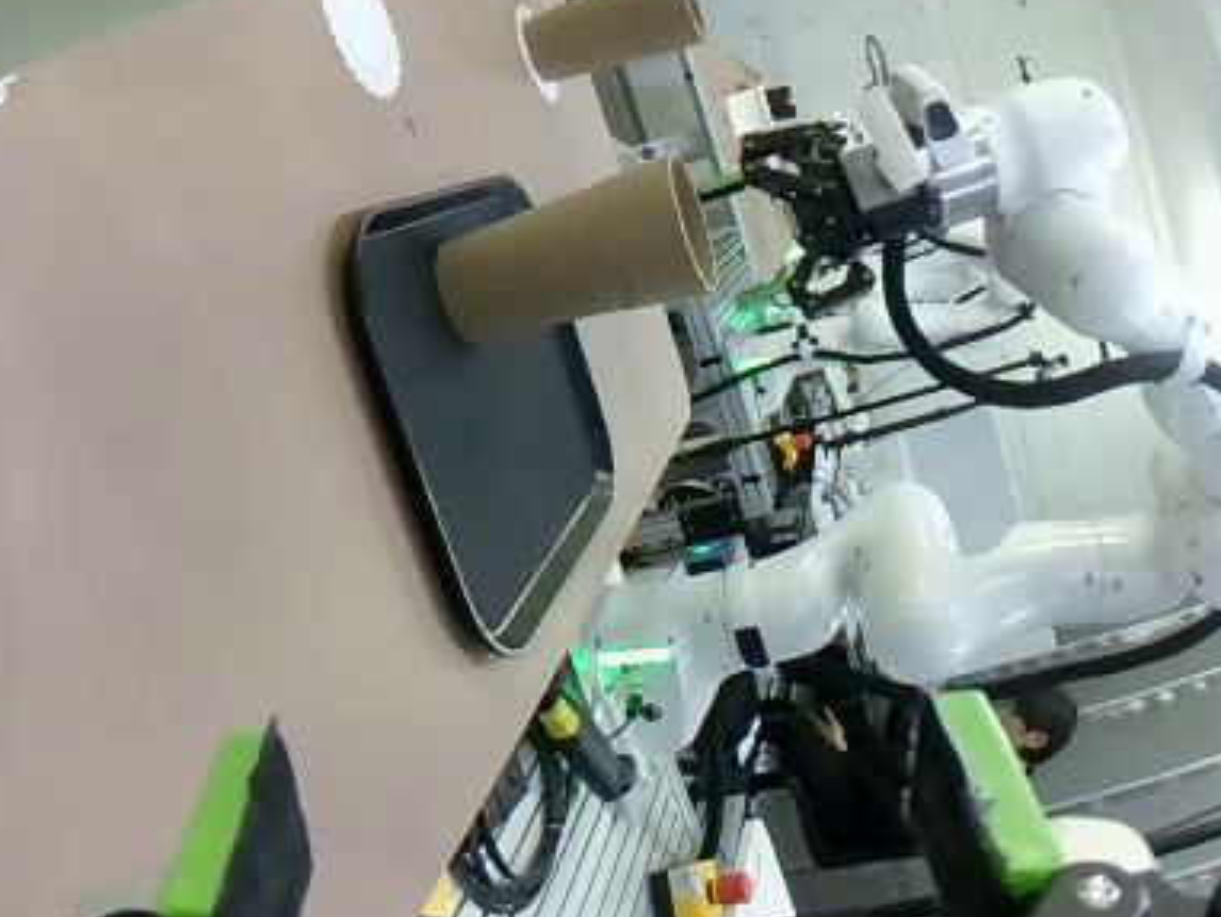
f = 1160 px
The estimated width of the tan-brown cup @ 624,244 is 3 inches.
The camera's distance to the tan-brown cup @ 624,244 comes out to 25 inches.
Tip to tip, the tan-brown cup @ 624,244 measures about 6 inches.
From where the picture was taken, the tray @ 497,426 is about 31 inches away.
